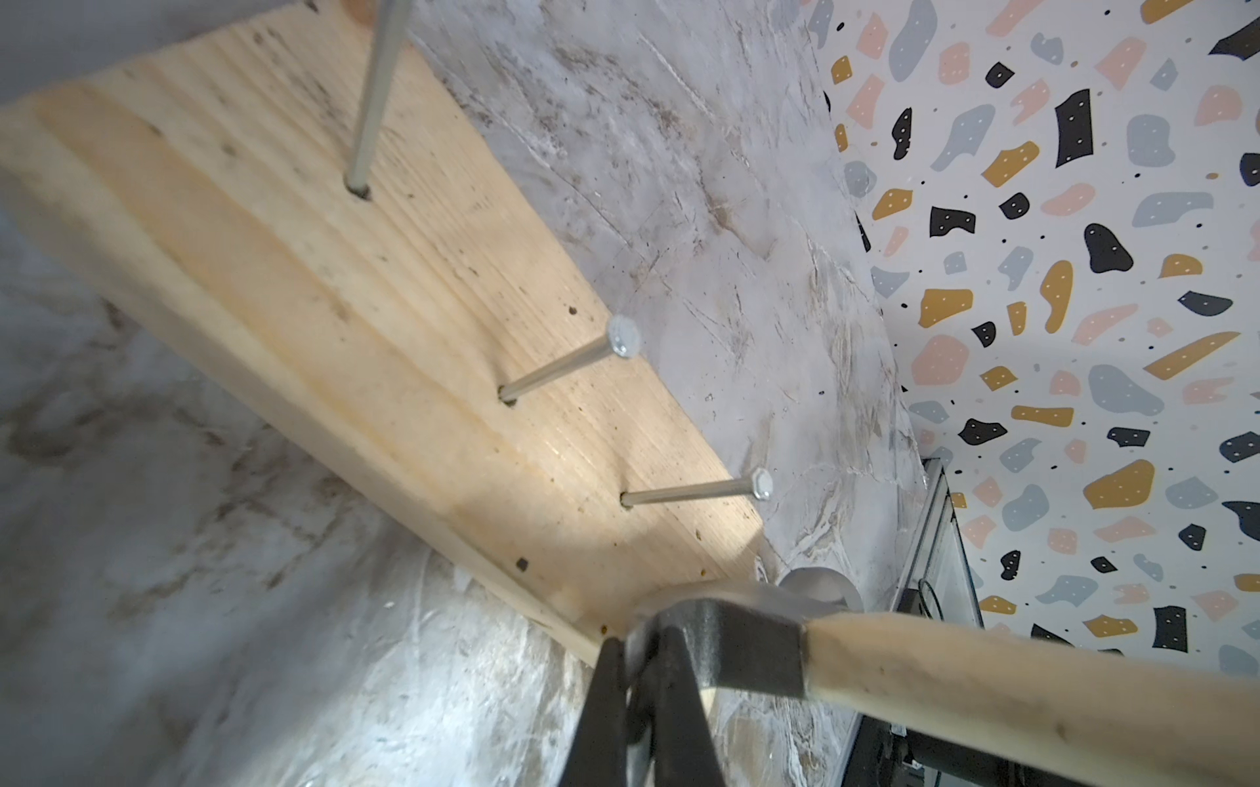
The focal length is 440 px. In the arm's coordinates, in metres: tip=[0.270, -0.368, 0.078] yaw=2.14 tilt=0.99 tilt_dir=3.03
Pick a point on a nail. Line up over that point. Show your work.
Nail: pixel (619, 342)
Where the gripper would land: (483, 616)
Error right in the picture: about -0.023 m, after correcting for the viewing angle (in raw pixels, the point is right of the landing spot)
Error up in the picture: about 0.054 m
Picture right, in the arm's axes = (cos(yaw), sin(yaw)) = (cos(2.14), sin(2.14)) = (-0.539, 0.842)
Picture up, in the arm's axes = (-sin(yaw), cos(yaw)) = (-0.842, -0.539)
Move = error right * picture right + error up * picture up = -0.023 * (-0.539, 0.842) + 0.054 * (-0.842, -0.539) = (-0.033, -0.048) m
Goal = tip + move = (0.270, -0.368) + (-0.033, -0.048) = (0.237, -0.416) m
Distance to move = sqrt((-0.033)^2 + (-0.048)^2) = 0.058 m
Lined up to begin with (within 0.02 m)? 0.058 >= 0.02, so no
